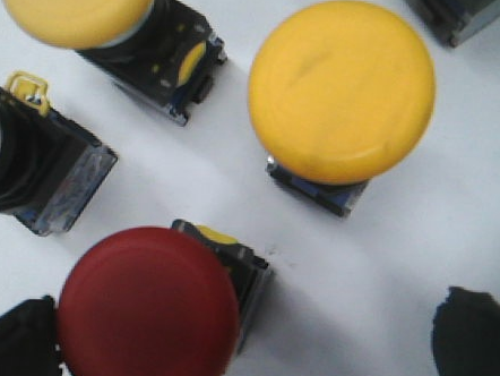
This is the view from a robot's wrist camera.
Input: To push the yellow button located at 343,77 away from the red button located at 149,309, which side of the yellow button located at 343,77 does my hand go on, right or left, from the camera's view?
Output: left
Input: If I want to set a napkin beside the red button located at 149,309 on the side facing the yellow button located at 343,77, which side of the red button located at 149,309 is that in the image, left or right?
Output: right
